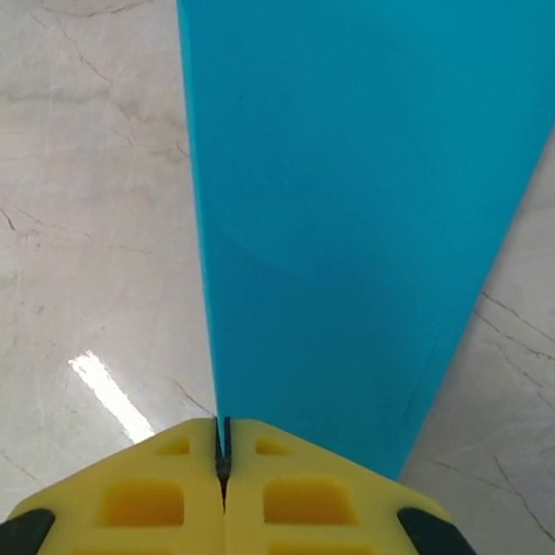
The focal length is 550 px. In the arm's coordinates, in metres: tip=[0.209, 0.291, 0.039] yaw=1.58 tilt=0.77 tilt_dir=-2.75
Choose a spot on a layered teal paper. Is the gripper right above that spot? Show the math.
Layered teal paper: pixel (381, 62)
Going straight down, the gripper lands at: (271, 434)
Gap right in the image ~ 0.031 m
Gap up in the image ~ 0.082 m
Image right, in the arm's axes = (cos(yaw), sin(yaw)) = (cos(1.58), sin(1.58)) = (-0.009, 1.000)
Image up, in the arm's axes = (-sin(yaw), cos(yaw)) = (-1.000, -0.009)
Move = gap right * image right + gap up * image up = 0.031 * (-0.009, 1.000) + 0.082 * (-1.000, -0.009) = (-0.082, 0.030) m
New position = tip + move = (0.209, 0.291) + (-0.082, 0.030) = (0.127, 0.321) m
Length of the move = sqrt((-0.082)**2 + 0.030**2) = 0.087 m
Lined up (within 0.02 m)? 0.087 >= 0.02, so no
